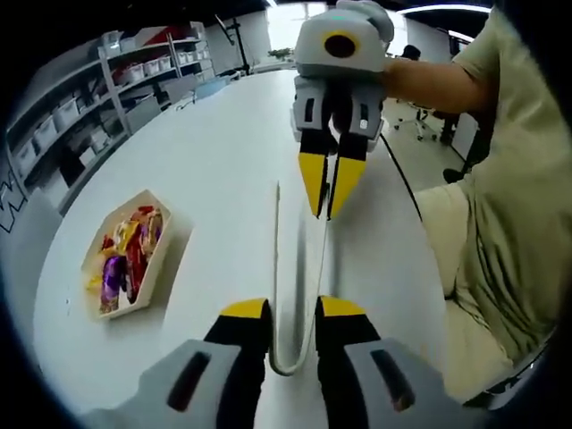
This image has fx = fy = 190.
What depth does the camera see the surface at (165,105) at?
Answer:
197.1 cm
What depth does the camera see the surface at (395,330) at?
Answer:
11.5 cm
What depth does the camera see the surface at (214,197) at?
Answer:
24.4 cm
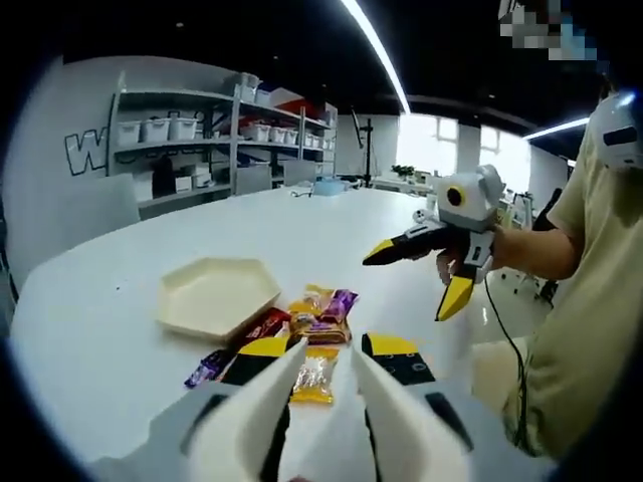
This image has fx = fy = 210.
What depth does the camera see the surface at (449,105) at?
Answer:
345.2 cm
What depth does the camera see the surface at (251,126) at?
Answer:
243.6 cm
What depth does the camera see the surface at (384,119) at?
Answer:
466.0 cm
